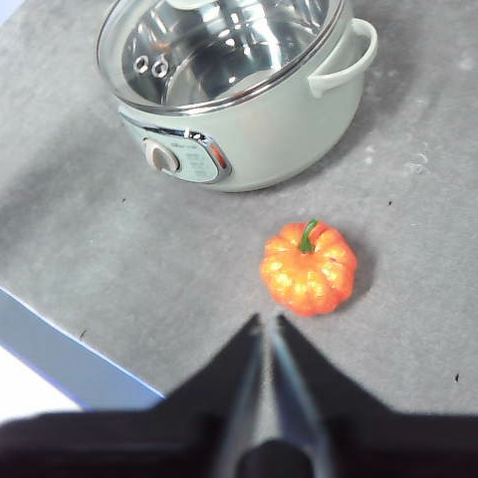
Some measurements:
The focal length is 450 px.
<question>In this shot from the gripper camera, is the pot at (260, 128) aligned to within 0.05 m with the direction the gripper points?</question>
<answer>yes</answer>
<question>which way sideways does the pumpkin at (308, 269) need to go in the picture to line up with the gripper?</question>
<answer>left</answer>
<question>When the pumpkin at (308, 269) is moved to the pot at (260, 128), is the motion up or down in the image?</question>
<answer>up</answer>
